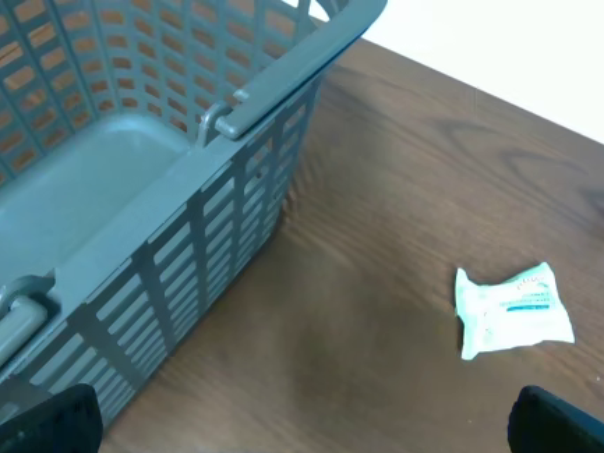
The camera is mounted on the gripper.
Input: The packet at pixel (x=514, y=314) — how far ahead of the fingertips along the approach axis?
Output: 290 mm
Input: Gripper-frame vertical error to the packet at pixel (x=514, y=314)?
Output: Down: 171 mm
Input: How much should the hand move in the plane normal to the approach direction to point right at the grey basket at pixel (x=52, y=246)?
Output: Left: 235 mm, down: 109 mm
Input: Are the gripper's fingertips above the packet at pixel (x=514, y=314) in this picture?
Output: No
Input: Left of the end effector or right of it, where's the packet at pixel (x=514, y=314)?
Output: Right
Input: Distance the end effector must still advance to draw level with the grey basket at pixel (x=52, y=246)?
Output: 312 mm
